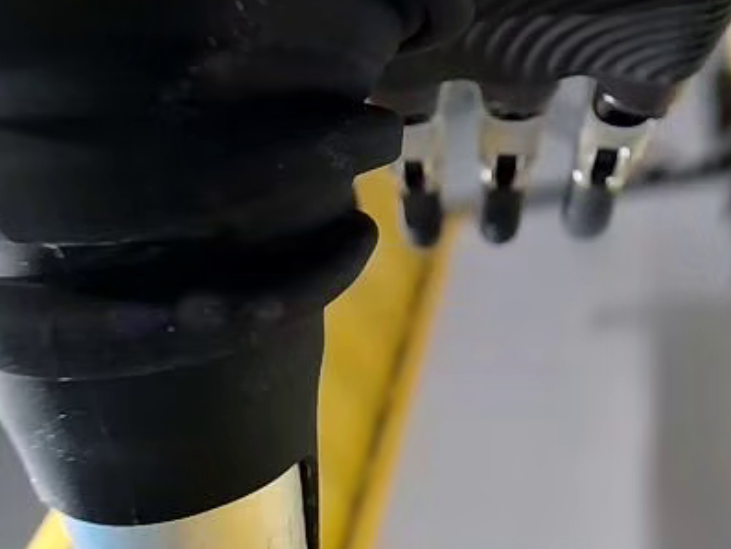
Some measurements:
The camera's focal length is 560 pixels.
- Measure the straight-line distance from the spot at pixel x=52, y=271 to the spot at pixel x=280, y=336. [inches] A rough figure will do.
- ~1 inch
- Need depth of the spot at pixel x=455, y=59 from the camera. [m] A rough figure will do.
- ~0.08 metres
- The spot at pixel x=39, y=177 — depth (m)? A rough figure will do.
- ~0.05 metres
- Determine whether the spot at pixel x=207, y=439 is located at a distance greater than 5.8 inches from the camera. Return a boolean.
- false
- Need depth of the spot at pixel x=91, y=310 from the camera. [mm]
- ~53 millimetres
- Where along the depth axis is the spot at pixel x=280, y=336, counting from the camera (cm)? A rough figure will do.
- ~6 centimetres
